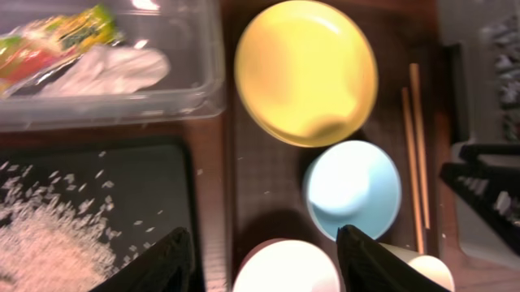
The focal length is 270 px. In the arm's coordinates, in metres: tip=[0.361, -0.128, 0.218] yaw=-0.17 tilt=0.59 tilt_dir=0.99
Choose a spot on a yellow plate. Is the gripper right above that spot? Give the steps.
Yellow plate: at (305, 70)
Where the gripper would land: (211, 189)
Error right in the image: about 0.117 m
Error up in the image: about 0.154 m
Image right, in the arm's axes = (cos(yaw), sin(yaw)) = (cos(-0.17), sin(-0.17)) = (0.986, -0.169)
Image up, in the arm's axes = (-sin(yaw), cos(yaw)) = (0.169, 0.986)
Move = error right * image right + error up * image up = 0.117 * (0.986, -0.169) + 0.154 * (0.169, 0.986) = (0.141, 0.132) m
Target = tip + move = (0.361, -0.128) + (0.141, 0.132) = (0.502, 0.004) m
Distance to move = sqrt(0.141^2 + 0.132^2) = 0.193 m
Lined up (within 0.02 m)? 0.193 >= 0.02, so no
